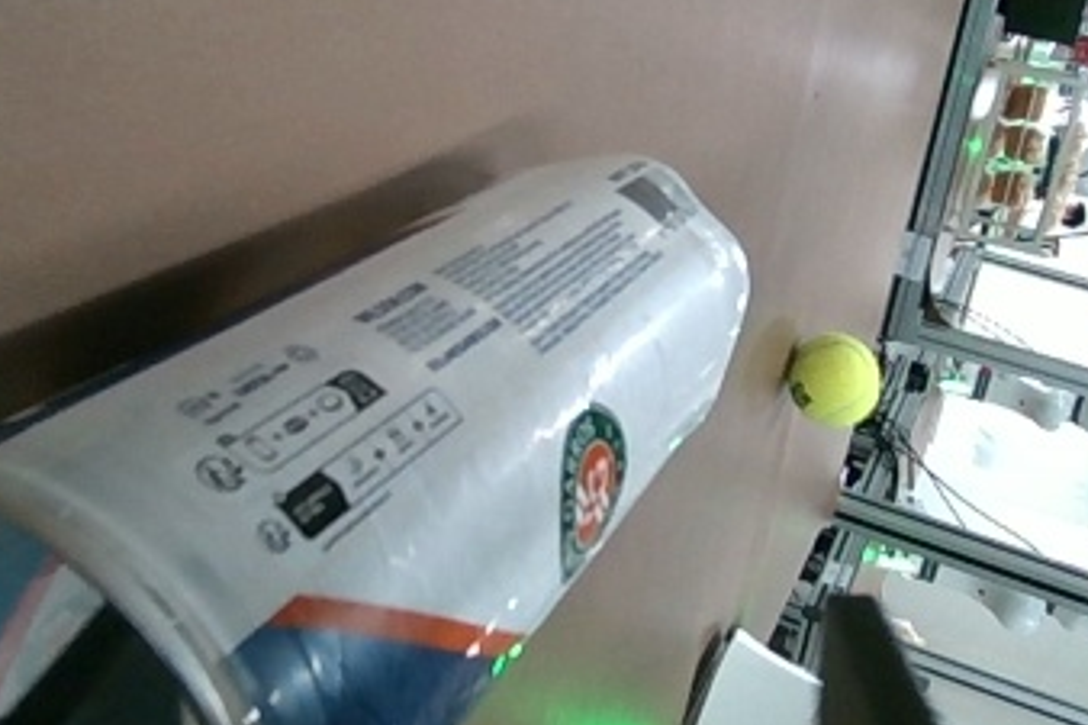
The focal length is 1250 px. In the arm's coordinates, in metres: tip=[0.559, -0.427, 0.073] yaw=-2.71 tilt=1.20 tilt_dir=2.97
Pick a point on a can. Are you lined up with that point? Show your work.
Can: pixel (329, 504)
Going straight down, the gripper lands at: (446, 653)
Error right in the picture ≈ -0.002 m
Error up in the picture ≈ 0.025 m
Picture right, in the arm's axes = (cos(yaw), sin(yaw)) = (cos(-2.71), sin(-2.71)) = (-0.908, -0.418)
Picture up, in the arm's axes = (-sin(yaw), cos(yaw)) = (0.418, -0.908)
Move = error right × picture right + error up × picture up = -0.002 × (-0.908, -0.418) + 0.025 × (0.418, -0.908) = (0.012, -0.022) m
Target = tip + move = (0.559, -0.427) + (0.012, -0.022) = (0.571, -0.449) m
Distance to move = √(0.012² + (-0.022)²) = 0.025 m
Lined up (within 0.02 m)? 0.025 ≥ 0.02, so no
